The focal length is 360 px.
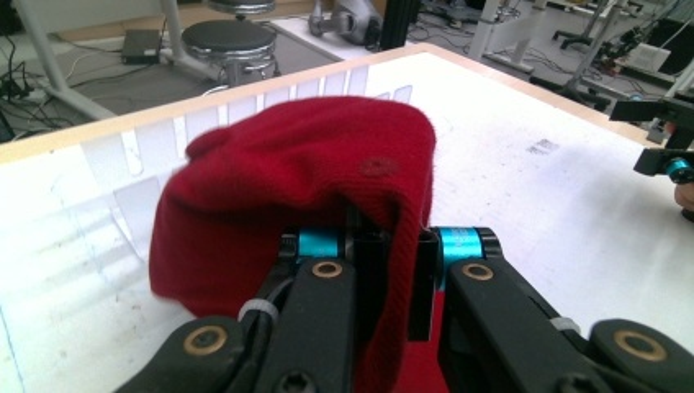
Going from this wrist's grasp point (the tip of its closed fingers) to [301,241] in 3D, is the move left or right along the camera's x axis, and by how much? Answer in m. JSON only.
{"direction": "left", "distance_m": 0.021}

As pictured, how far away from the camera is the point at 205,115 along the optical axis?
0.30m

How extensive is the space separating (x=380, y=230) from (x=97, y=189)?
31.6cm

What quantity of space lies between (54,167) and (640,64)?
359.9 cm

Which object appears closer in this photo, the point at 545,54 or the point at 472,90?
the point at 472,90

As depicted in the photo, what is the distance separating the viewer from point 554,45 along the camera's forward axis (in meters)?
3.14

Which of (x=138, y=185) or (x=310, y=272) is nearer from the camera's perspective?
(x=310, y=272)

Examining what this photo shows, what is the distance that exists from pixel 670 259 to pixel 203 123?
43.9cm

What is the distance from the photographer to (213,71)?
1.85 meters

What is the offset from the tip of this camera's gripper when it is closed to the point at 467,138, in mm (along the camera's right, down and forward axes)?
(141, -81, 333)

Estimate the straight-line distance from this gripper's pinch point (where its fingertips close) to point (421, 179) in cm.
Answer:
3.2

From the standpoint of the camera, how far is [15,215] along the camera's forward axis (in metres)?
0.28

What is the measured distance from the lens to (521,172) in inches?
15.90

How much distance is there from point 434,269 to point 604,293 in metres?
0.28

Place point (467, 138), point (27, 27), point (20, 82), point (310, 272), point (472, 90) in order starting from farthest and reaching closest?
point (20, 82), point (27, 27), point (472, 90), point (467, 138), point (310, 272)

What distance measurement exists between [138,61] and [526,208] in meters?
2.22

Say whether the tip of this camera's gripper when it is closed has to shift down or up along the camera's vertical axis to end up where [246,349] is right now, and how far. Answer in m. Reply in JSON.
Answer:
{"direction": "down", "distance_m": 0.017}

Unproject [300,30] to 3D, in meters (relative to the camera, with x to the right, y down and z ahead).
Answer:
(-0.352, -1.246, 2.652)

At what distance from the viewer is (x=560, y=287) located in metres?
0.28

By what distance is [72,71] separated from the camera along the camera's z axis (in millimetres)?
1813

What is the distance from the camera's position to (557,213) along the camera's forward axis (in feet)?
1.17

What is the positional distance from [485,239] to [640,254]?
34.1cm

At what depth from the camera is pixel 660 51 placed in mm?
2623

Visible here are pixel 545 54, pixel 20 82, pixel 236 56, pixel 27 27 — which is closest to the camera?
pixel 236 56

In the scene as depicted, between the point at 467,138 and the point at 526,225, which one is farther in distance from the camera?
the point at 467,138

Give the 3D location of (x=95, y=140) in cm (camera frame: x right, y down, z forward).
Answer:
(-17.8, -4.0, 24.9)

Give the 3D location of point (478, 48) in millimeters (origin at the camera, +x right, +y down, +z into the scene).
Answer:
(817, -923, 2200)
